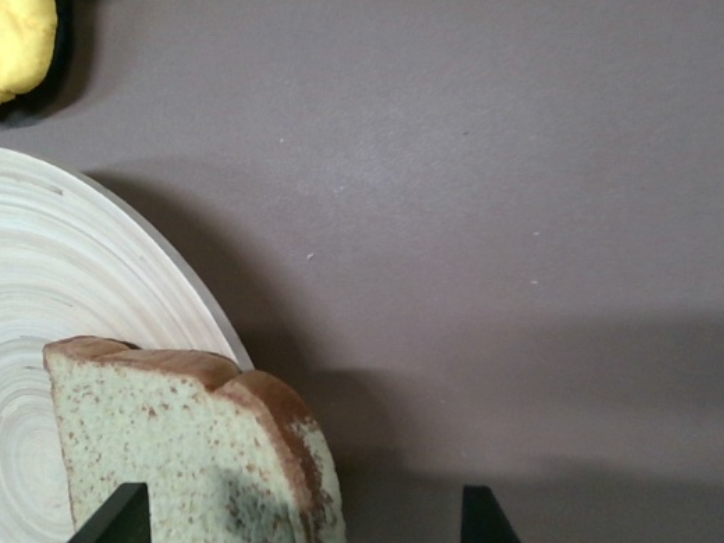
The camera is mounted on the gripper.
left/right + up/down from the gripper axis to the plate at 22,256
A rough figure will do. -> 0.13 m left and 0.07 m up.
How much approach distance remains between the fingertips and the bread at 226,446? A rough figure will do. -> Approximately 0.01 m.
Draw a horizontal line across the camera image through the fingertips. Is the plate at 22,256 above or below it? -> Above.
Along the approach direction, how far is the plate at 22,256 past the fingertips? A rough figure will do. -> Approximately 0.09 m.
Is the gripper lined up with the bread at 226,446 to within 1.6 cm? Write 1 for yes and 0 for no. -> 0
